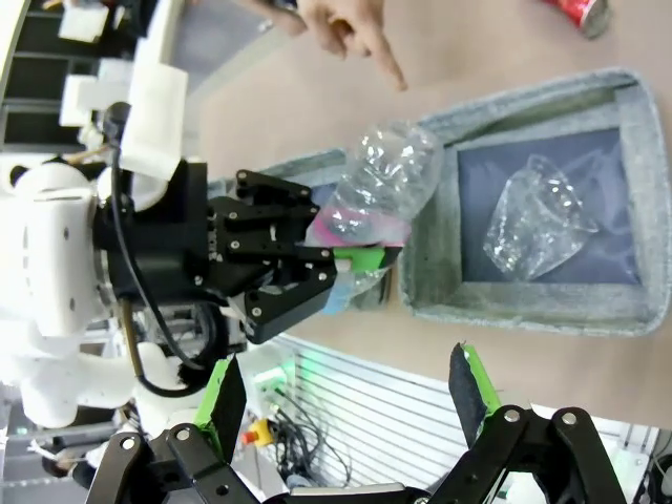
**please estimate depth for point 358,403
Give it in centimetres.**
79.7 centimeters.

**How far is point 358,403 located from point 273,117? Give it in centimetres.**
63.4 centimeters.

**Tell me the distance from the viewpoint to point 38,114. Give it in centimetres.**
433.8 centimeters.

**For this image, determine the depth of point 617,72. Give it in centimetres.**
23.0 centimeters.

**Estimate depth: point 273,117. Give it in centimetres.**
75.2 centimeters.

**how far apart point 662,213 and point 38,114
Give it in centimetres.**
667.8 centimeters.

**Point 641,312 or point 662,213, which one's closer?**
Point 662,213.

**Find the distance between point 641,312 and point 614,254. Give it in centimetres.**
6.5 centimeters.

